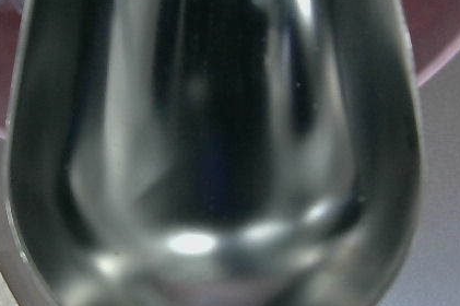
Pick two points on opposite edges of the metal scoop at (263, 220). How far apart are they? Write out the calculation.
Actual size ≈ 11.0 cm
Edge pixels: (10, 220), (414, 220)
Size in the image = 414 − 10 = 404 px
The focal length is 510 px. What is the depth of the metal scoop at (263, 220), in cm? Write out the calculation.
Distance = focal length × actual size ÷ size in the image = 510 × 11.0 ÷ 404 = 13.9 cm
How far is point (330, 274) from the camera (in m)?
0.132
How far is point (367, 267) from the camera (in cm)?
13.6
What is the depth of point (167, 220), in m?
0.130
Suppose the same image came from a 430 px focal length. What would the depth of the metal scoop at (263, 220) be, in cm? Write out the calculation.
Distance = focal length × actual size ÷ size in the image = 430 × 11.0 ÷ 404 = 11.7 cm
